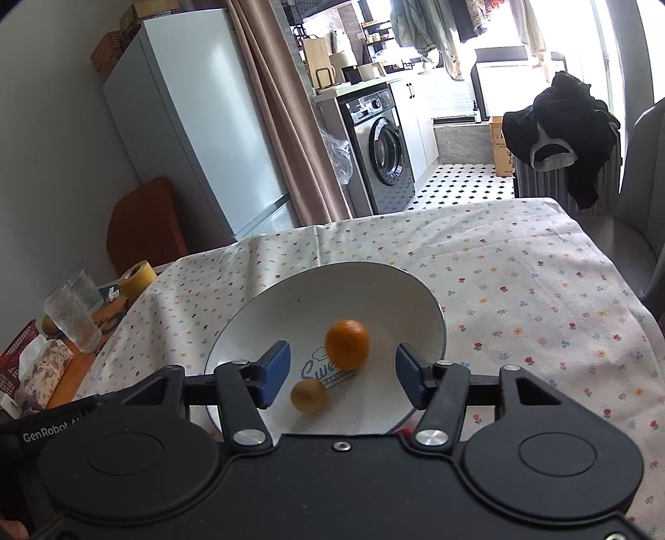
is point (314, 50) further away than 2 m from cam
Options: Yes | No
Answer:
No
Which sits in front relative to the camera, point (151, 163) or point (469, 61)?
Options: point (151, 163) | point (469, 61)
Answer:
point (151, 163)
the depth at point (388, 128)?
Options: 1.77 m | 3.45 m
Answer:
1.77 m
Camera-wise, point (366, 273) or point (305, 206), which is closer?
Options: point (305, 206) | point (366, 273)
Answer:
point (366, 273)
